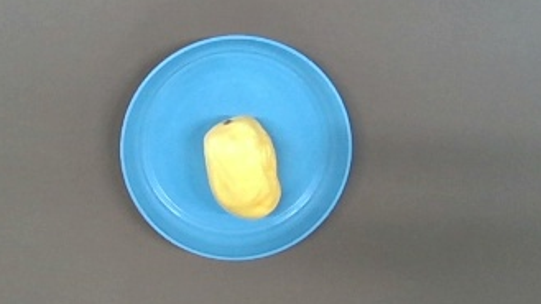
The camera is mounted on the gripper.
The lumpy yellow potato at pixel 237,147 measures 2 inches across.
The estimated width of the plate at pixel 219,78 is 8 inches.
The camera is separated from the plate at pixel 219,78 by 21 inches.
